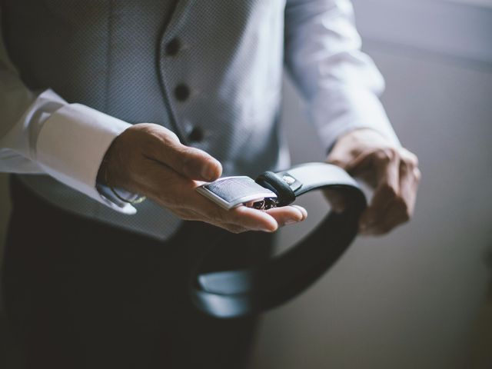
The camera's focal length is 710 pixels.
Operator: is the shirt cuff at (x=78, y=148) behind the silver belt buckle at (x=238, y=193) depth-wise
[1] Yes
[2] No
Robot: [1]
Operator: Estimate depth: the point at (x=67, y=9).
[1] 5.0 in
[2] 8.9 in
[3] 28.0 in
[4] 15.8 in
Robot: [3]
Operator: How far would I have to move to get from the shirt cuff at (x=78, y=148) to the silver belt buckle at (x=238, y=193) in a straight line?
[1] 10.6 in
[2] 7.3 in
Robot: [2]
Operator: What's the range from the camera to the point at (x=240, y=55)?
[1] 14.8 in
[2] 134.5 in
[3] 64.5 in
[4] 30.9 in
Robot: [4]
Operator: which one closer to camera, the point at (x=170, y=47) or the point at (x=448, y=25)?
[1] the point at (x=448, y=25)
[2] the point at (x=170, y=47)
Robot: [2]
Operator: I need the actual distance from the point at (x=67, y=9) to the point at (x=240, y=55), not the on-screen one.
[1] 7.5 in
[2] 4.9 in
[3] 3.2 in
[4] 2.1 in
Robot: [1]
